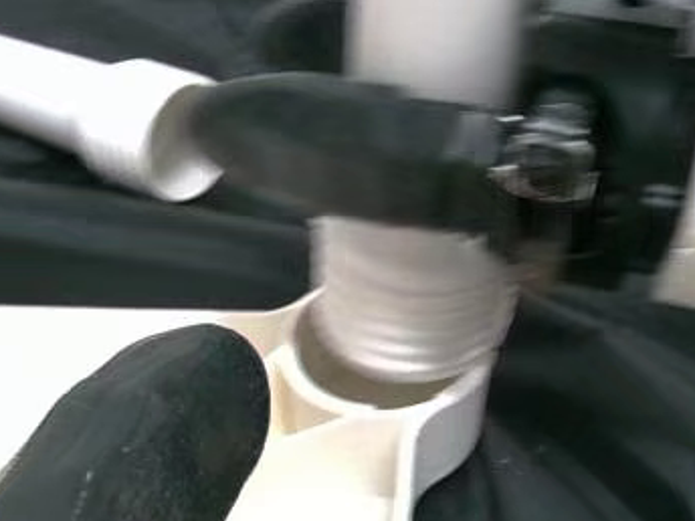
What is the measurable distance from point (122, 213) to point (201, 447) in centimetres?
19.0

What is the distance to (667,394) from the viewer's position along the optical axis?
0.698ft

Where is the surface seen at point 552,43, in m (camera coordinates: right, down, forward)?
(0.035, -0.037, 0.140)

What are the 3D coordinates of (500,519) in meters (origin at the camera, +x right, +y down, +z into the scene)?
(0.036, 0.061, 0.188)

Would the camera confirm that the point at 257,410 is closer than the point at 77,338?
Yes

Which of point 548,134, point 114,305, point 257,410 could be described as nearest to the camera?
point 257,410

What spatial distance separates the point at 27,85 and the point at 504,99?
0.196 m

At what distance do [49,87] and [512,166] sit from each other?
19.9 centimetres

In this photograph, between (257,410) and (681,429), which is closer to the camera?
(257,410)

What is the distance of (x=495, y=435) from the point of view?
20.7 cm

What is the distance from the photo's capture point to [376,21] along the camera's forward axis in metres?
0.147

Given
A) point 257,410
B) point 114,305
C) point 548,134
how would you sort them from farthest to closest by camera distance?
point 114,305, point 548,134, point 257,410

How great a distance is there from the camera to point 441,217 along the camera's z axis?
14.0cm

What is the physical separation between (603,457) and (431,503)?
45 mm

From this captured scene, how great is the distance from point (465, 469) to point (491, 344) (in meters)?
0.036

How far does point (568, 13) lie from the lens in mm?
141

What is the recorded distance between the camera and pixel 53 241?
0.251 m

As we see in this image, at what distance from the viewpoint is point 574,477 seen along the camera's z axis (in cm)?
19.5

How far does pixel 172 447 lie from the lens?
7.3 centimetres

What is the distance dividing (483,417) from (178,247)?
0.103 m

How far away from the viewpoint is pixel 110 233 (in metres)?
0.253

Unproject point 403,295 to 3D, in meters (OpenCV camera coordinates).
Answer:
(0.012, 0.007, 0.169)

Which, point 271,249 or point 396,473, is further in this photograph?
point 271,249
